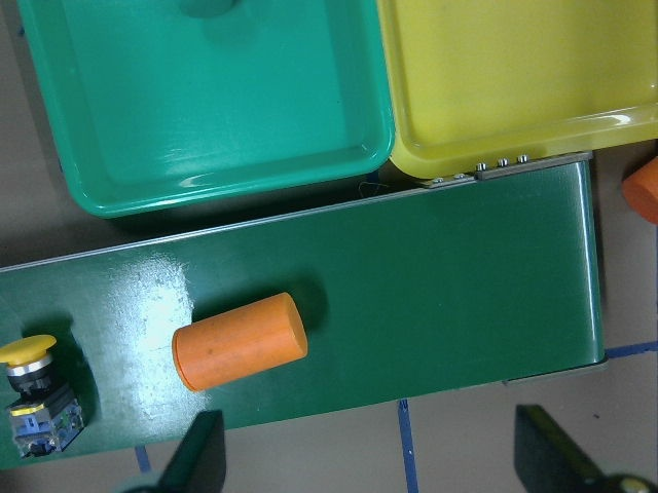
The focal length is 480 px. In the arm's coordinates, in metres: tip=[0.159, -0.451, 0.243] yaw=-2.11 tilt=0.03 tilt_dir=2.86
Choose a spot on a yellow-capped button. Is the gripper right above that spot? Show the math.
Yellow-capped button: at (24, 351)
Spot straight below the gripper: (346, 291)
Offset right in the picture ≈ -0.217 m
Offset up in the picture ≈ -0.031 m
Picture right, in the arm's axes = (cos(yaw), sin(yaw)) = (cos(-2.11), sin(-2.11)) = (-0.513, -0.858)
Picture up, in the arm's axes = (-sin(yaw), cos(yaw)) = (0.858, -0.513)
Move = offset right · picture right + offset up · picture up = -0.217 · (-0.513, -0.858) + (-0.031) · (0.858, -0.513) = (0.085, 0.202) m
New position = tip + move = (0.159, -0.451) + (0.085, 0.202) = (0.244, -0.249) m
Length of the move = √(0.085² + 0.202²) = 0.219 m
Lined up (within 0.02 m)? 0.219 ≥ 0.02, so no
